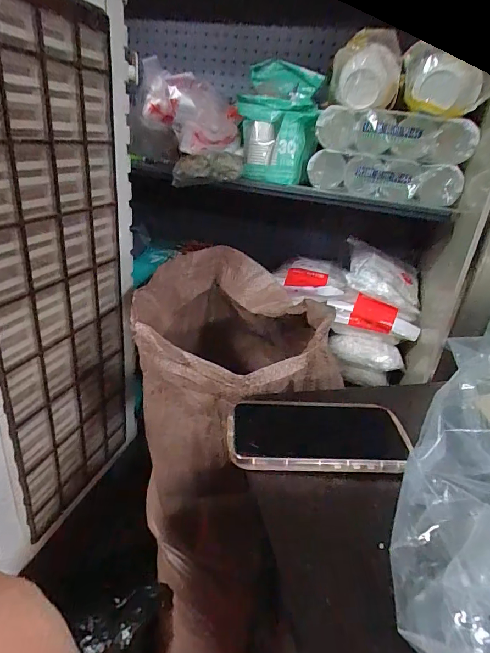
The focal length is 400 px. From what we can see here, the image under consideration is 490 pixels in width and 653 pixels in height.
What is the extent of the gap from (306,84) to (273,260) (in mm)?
445

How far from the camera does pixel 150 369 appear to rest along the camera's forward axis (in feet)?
1.571

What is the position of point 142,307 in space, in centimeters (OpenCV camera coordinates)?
(-15.0, -2.8, 57.7)

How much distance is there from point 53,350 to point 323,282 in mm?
547

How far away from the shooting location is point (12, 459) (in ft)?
1.801

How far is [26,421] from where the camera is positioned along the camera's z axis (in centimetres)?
58.0

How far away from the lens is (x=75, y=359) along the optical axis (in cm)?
64.1

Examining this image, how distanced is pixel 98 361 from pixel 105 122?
0.385 meters

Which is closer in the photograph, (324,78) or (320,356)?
(320,356)

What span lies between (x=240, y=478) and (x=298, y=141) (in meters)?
0.607

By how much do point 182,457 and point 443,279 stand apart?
0.640 metres

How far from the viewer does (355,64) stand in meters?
0.683

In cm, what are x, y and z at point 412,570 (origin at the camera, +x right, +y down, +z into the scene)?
(10.4, 15.2, 24.6)

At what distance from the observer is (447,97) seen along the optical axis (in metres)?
0.676

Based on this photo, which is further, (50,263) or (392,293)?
(392,293)

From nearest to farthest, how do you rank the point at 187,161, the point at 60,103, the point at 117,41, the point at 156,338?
the point at 156,338
the point at 60,103
the point at 117,41
the point at 187,161

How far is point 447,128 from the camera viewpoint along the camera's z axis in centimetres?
69.8

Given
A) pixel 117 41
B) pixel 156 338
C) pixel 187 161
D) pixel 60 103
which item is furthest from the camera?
pixel 187 161

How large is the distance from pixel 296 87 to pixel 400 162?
287mm

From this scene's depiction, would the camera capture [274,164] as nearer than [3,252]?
No

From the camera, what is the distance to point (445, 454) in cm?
32.4

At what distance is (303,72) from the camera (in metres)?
0.813

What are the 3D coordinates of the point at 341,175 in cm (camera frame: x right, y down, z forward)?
(18.7, -29.3, 76.5)
